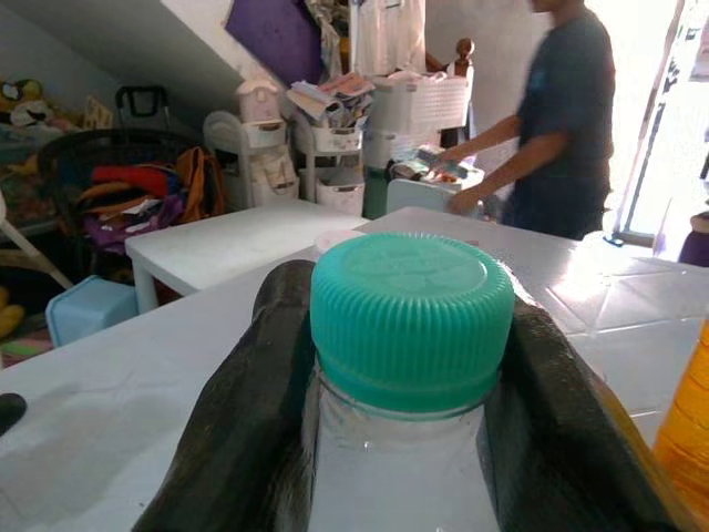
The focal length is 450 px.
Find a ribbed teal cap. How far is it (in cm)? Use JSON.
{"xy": [412, 309], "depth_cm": 5.9}
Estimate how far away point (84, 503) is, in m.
0.256
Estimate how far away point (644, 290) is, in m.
0.554
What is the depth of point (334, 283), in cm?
6.5
